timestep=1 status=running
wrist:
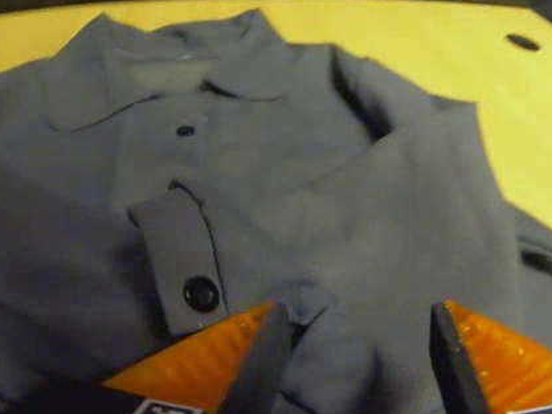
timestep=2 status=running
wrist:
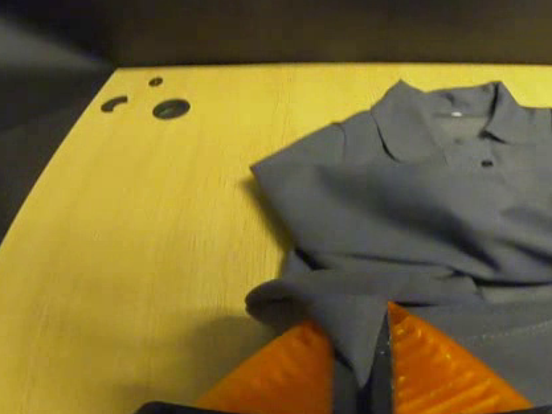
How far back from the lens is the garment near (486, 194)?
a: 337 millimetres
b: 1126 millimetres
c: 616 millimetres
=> a
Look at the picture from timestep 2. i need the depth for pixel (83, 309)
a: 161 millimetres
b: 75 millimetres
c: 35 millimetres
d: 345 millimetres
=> d
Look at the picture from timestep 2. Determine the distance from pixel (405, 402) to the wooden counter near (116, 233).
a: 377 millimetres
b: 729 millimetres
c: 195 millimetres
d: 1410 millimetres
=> a
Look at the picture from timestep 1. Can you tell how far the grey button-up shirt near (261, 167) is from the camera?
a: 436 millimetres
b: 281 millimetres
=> b
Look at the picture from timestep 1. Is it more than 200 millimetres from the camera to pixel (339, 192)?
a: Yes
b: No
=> a
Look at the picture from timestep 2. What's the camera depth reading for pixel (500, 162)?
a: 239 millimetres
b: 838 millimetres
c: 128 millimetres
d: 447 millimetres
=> d
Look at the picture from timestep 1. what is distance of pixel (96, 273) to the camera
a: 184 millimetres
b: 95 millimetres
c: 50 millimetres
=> a
